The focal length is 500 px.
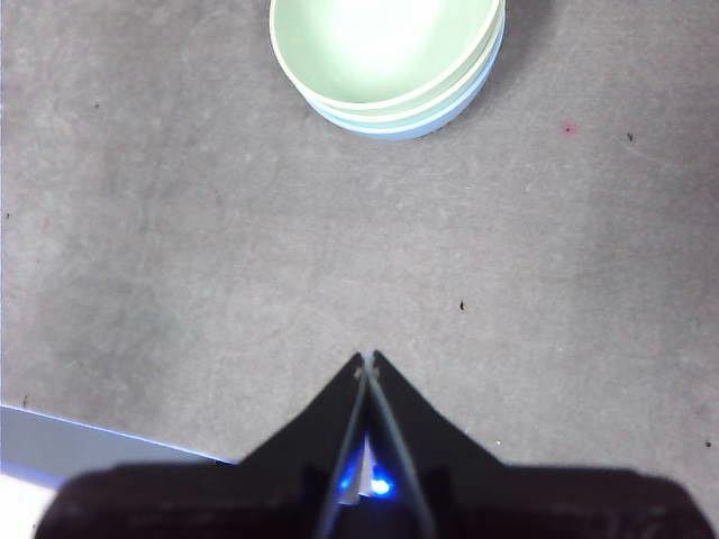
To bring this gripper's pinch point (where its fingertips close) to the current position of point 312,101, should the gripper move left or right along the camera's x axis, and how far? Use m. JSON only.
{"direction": "left", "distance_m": 0.033}

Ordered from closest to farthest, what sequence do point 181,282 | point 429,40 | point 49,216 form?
point 429,40 → point 181,282 → point 49,216

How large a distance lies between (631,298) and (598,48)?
164 mm

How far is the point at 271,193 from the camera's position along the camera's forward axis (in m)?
0.377

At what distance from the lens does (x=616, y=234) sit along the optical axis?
1.029ft

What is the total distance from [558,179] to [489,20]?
0.113 m

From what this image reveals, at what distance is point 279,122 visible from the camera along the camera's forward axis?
0.385 meters

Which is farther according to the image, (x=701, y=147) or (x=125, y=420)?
(x=125, y=420)

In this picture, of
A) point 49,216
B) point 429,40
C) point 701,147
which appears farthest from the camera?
point 49,216

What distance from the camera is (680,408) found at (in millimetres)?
291

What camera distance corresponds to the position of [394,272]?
345mm

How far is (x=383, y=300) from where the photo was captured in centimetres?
34.4

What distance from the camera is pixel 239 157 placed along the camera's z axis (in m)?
0.388

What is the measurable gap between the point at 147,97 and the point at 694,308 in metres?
0.423

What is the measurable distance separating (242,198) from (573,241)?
236 millimetres

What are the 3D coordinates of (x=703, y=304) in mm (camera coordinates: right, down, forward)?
(195, 22, 296)

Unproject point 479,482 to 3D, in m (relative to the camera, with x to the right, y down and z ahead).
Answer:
(0.012, 0.024, 0.056)

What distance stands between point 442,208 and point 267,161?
13.7 centimetres

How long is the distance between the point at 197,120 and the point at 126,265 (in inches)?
4.99

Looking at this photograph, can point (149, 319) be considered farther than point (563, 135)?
Yes

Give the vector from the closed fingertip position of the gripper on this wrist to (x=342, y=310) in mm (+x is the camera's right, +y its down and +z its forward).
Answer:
(-18, 4, 217)

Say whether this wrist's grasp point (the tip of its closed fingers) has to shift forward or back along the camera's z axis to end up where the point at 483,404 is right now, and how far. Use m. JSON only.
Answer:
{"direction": "forward", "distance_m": 0.184}

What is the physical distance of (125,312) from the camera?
0.391 metres

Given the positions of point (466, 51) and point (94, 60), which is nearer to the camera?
point (466, 51)

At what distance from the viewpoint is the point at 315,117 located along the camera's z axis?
1.239 ft

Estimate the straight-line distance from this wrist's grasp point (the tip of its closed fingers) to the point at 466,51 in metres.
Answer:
0.207

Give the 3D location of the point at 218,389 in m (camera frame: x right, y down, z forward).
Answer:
(-0.107, 0.087, 0.364)
